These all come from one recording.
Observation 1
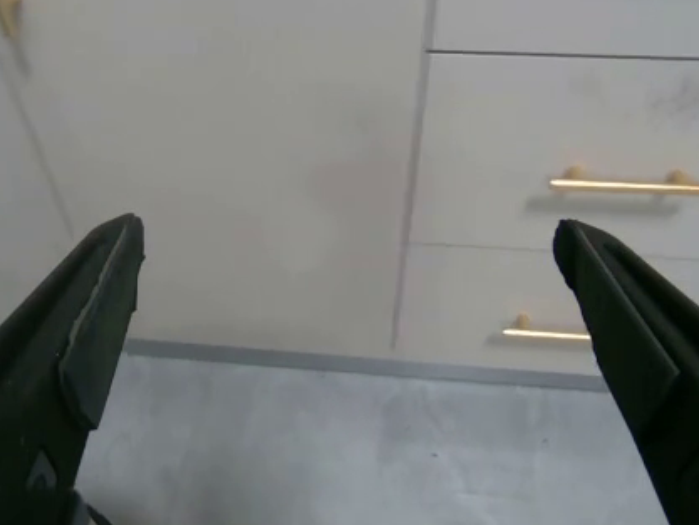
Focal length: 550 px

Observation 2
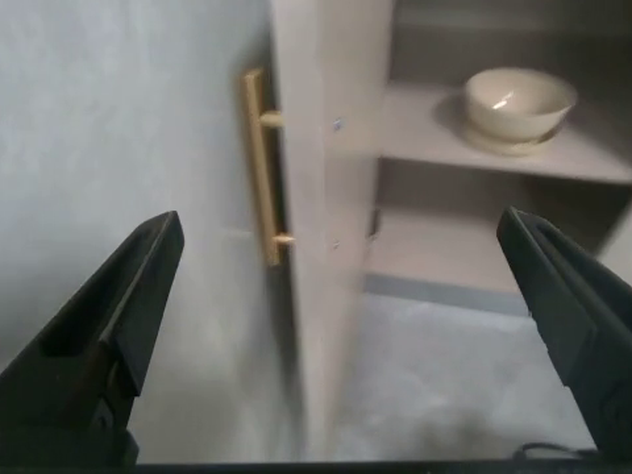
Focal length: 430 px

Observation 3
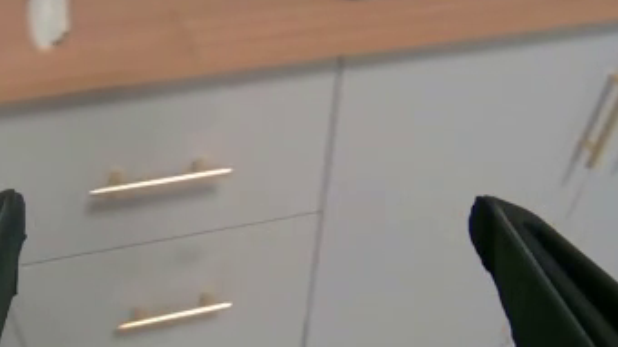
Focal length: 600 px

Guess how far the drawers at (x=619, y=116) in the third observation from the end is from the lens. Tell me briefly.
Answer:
Estimated at 52.4 centimetres.
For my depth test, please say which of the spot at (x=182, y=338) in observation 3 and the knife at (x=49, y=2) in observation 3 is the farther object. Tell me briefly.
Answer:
That would be the spot at (x=182, y=338) in observation 3.
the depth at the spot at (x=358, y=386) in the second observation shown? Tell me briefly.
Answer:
Depth: 87.6 centimetres.
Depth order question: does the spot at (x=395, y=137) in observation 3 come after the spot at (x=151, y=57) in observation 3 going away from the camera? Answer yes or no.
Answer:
Yes.
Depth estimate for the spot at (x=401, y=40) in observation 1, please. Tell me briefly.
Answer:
Somewhere near 47.8 centimetres.
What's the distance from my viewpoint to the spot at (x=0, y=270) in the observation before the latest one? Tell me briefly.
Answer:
12.7 centimetres or so.
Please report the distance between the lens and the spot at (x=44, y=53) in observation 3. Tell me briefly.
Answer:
Maybe 55.3 centimetres.
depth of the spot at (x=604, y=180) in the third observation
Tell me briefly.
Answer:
About 97.0 centimetres from the camera.
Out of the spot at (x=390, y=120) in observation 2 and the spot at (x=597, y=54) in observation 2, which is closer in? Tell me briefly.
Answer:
That would be the spot at (x=390, y=120) in observation 2.
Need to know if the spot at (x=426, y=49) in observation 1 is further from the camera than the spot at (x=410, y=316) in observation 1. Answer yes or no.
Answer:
No.
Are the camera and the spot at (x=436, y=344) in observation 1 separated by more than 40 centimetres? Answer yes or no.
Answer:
Yes.
